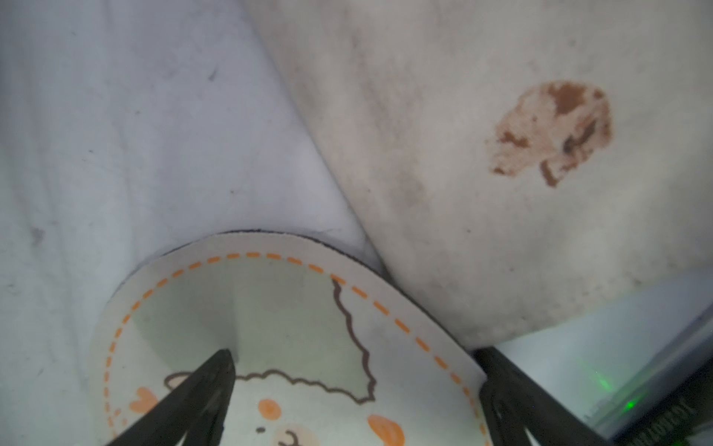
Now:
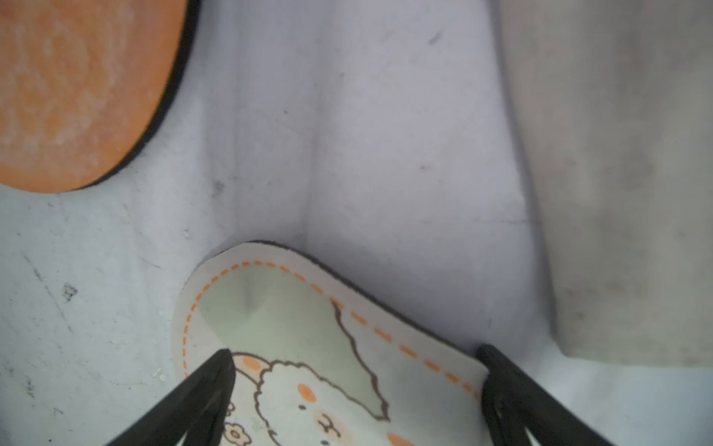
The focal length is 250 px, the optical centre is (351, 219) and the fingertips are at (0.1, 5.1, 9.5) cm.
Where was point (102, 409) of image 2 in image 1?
out of view
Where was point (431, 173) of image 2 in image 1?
[241, 196]
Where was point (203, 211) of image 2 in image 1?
[25, 262]
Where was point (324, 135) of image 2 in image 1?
[134, 170]
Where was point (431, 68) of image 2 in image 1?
[217, 101]
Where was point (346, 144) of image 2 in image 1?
[156, 176]
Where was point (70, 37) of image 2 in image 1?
out of view
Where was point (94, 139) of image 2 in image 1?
out of view
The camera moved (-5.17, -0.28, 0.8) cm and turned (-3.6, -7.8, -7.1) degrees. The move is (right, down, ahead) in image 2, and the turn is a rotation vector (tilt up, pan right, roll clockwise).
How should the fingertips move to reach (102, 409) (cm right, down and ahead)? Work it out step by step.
In image 1: out of view, so can't triangulate
Depth by eye ~ 18.1 cm
Right of the camera ~ -18.1 cm
Down from the camera ~ 12.8 cm
From the fingertips = (right, down, depth) - fingertips = (-18.1, 12.8, 18.1) - (0.1, 5.1, 9.5) = (-18.2, 7.7, 8.6) cm
Between the fingers? no
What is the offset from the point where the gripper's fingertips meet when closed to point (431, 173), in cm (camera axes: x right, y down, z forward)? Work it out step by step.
In image 1: (241, 196)
Lens distortion: small
With the camera's turn undone = (241, 196) rotated by (3.6, 7.8, 7.1) degrees = (283, 171)
Parallax in x = 283 - 431 = -148 px
Pixels from centre = 283 - 351 = -68 px
Depth = (focal length * move right - pixels from centre * move ahead) / parallax = (250 * (-5.17) - (-68) * 0.8) / (-148) = (-1292.5 - (-54.4)) / (-148) = -1238.1 / (-148) = 8.4 cm
Right of the camera = (x - centre x) * depth / focal length = (431 - 351) * 8.4 / 250 = 2.7 cm
Down from the camera = (y - centre y) * depth / focal length = (173 - 219) * 8.4 / 250 = -1.5 cm
From the fingertips = (right, down, depth) - fingertips = (2.7, -1.5, 8.4) - (0.1, 5.1, 9.5) = (2.6, -6.6, -1.1) cm
Between the fingers? no
